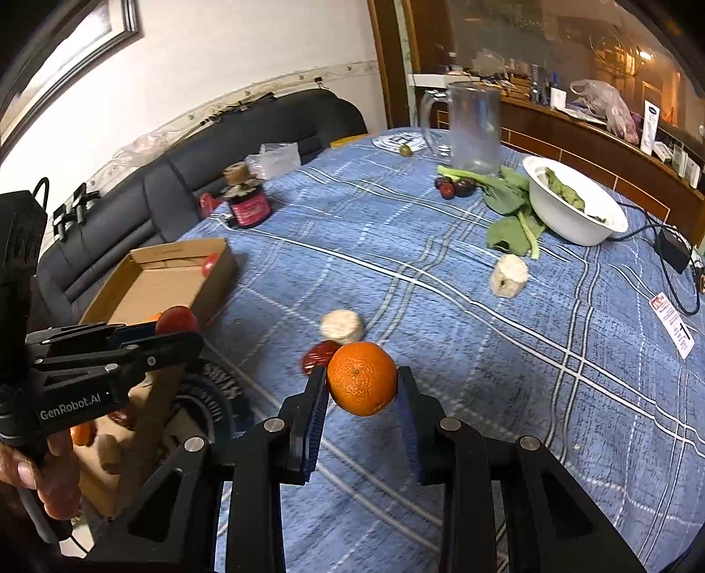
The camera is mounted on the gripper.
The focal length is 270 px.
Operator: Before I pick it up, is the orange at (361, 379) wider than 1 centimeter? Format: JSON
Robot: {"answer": true}
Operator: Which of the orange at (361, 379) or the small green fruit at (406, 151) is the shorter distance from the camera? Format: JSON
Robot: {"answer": "orange"}
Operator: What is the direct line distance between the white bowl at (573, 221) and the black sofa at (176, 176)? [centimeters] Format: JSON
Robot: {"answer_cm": 121.6}
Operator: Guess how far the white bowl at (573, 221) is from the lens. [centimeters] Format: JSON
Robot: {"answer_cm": 20.5}
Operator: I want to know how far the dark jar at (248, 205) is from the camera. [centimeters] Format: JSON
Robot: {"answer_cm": 32.3}
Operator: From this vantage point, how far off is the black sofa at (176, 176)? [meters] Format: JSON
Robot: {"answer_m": 0.819}
